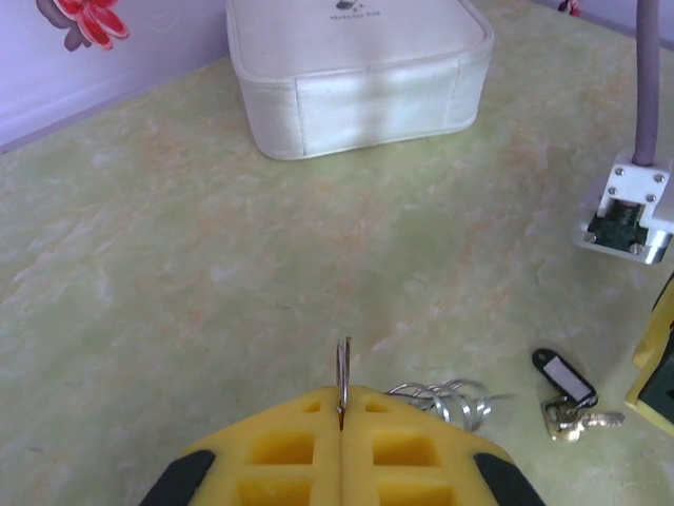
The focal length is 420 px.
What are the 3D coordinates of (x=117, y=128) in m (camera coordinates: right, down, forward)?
(-0.258, -0.146, 0.483)

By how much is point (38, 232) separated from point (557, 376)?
464 mm

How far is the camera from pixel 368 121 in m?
0.41

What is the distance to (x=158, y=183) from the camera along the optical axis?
424mm

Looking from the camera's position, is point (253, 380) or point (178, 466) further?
point (253, 380)

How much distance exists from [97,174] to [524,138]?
0.46 meters

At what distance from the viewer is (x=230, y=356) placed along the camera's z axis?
12.24 inches

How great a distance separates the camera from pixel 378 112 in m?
0.41

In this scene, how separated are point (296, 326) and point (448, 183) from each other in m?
0.21

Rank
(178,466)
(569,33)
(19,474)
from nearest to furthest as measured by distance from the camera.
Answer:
1. (178,466)
2. (19,474)
3. (569,33)

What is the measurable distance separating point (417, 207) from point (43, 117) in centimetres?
45.4

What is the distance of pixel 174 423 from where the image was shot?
28.3 cm

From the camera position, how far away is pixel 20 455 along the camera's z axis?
10.80 inches

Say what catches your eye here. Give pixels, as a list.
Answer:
- keyring (342, 364)

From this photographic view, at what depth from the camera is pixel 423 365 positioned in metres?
0.30

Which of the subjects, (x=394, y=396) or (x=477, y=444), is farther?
(x=394, y=396)

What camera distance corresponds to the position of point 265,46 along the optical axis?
0.39m

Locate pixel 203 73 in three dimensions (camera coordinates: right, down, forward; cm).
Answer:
(-17.7, -23.8, 54.7)
